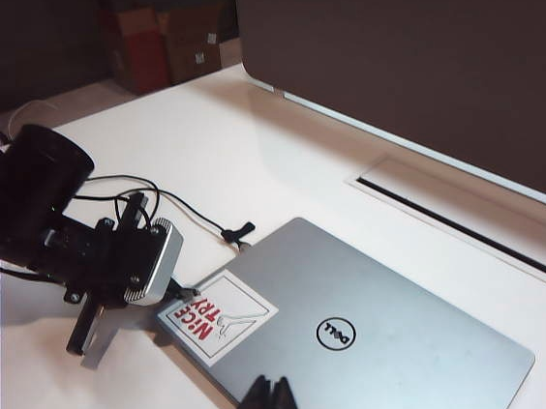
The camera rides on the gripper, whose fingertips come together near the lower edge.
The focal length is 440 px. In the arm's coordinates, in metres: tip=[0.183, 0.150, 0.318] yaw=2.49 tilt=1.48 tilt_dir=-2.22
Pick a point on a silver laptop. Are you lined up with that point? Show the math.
Silver laptop: pixel (383, 364)
Going straight down, the gripper lands: below the image
Offset right in the image ≈ 0.082 m
Offset up in the image ≈ 0.206 m
Image right, in the arm's axes = (cos(yaw), sin(yaw)) = (cos(2.49), sin(2.49)) = (-0.795, 0.606)
Image up, in the arm's axes = (-sin(yaw), cos(yaw)) = (-0.606, -0.795)
Move = offset right · image right + offset up · image up = 0.082 · (-0.795, 0.606) + 0.206 · (-0.606, -0.795) = (-0.190, -0.114) m
Target = tip + move = (0.183, 0.150) + (-0.190, -0.114) = (-0.007, 0.036) m
Length of the move = √((-0.190)² + (-0.114)²) = 0.222 m
Lined up (within 0.02 m)? 0.222 ≥ 0.02, so no
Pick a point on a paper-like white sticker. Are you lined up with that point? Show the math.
Paper-like white sticker: pixel (228, 310)
Going straight down, the gripper lands: below the image
Offset right in the image ≈ -0.077 m
Offset up in the image ≈ 0.264 m
Image right, in the arm's axes = (cos(yaw), sin(yaw)) = (cos(2.49), sin(2.49)) = (-0.795, 0.606)
Image up, in the arm's axes = (-sin(yaw), cos(yaw)) = (-0.606, -0.795)
Move = offset right · image right + offset up · image up = -0.077 · (-0.795, 0.606) + 0.264 · (-0.606, -0.795) = (-0.099, -0.257) m
Target = tip + move = (0.183, 0.150) + (-0.099, -0.257) = (0.084, -0.107) m
Length of the move = √((-0.099)² + (-0.257)²) = 0.275 m
Lined up (within 0.02 m)? 0.275 ≥ 0.02, so no
